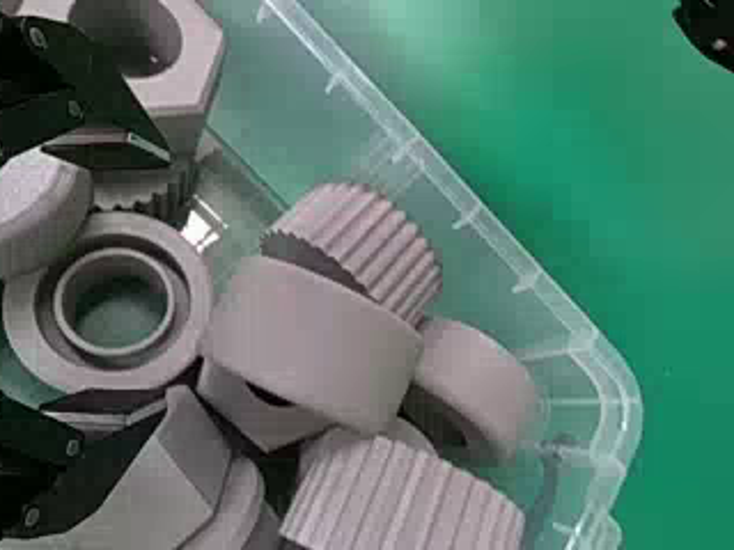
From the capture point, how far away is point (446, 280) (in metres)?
0.293

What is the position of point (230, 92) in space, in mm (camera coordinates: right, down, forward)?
(-84, -112, 307)

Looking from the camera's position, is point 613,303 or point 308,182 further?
point 613,303

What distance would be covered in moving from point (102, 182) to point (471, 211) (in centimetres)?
19.6

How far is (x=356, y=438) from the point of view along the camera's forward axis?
223 millimetres

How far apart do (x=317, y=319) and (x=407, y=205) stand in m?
0.101

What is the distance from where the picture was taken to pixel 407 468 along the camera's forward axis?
0.670 feet

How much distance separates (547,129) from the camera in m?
0.483

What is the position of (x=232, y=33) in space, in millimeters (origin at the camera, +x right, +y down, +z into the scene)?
(-72, -130, 267)

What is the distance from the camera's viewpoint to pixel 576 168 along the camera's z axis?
48.6 cm

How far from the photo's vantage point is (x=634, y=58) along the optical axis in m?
0.559

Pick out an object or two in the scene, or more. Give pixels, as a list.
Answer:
- double-rimmed ring (108, 363)

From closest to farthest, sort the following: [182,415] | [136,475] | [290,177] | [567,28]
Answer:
[136,475] → [182,415] → [290,177] → [567,28]

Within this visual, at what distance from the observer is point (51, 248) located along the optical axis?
9.31 inches

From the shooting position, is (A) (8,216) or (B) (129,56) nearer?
(A) (8,216)

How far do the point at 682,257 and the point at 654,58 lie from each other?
24.6 cm

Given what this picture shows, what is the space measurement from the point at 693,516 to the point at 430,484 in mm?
390

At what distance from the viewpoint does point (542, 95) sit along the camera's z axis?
49.2 centimetres
